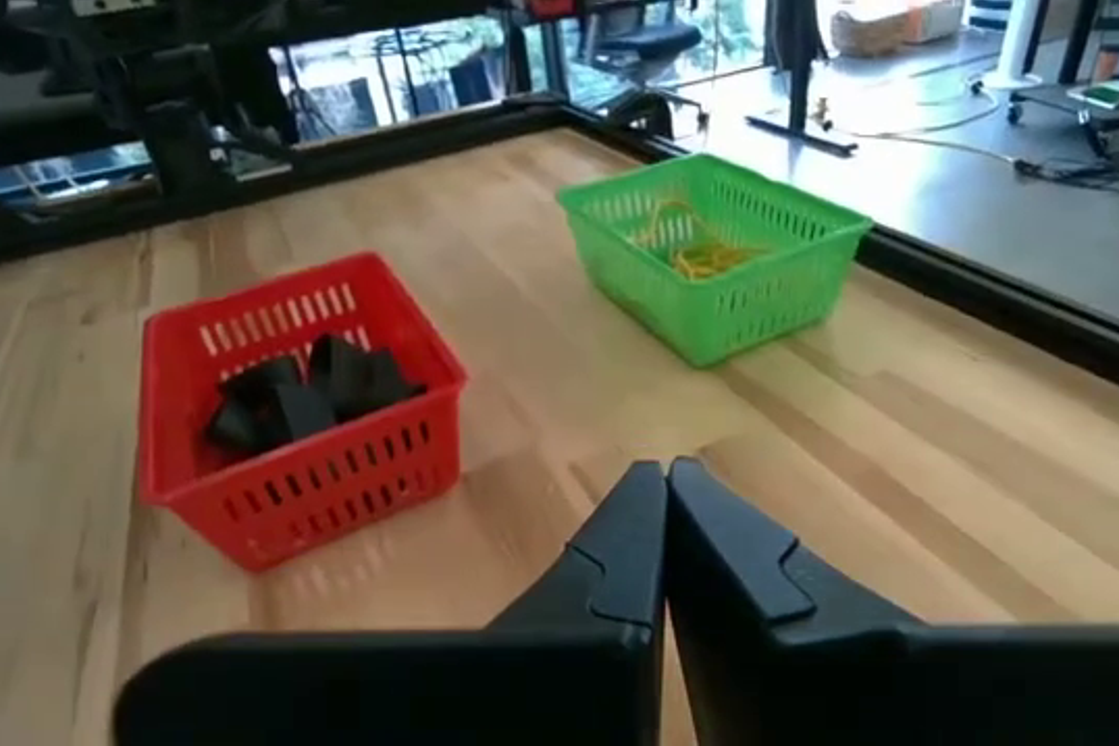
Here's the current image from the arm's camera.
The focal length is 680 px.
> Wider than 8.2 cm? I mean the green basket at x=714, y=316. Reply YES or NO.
YES
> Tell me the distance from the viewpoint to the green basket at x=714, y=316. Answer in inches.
It's about 12.5 in away.
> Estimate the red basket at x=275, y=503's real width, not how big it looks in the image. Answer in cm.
I'd estimate 11.4 cm.
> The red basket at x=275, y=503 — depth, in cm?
24.0 cm or so.
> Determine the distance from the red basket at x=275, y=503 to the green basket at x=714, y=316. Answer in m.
That's roughly 0.199 m.
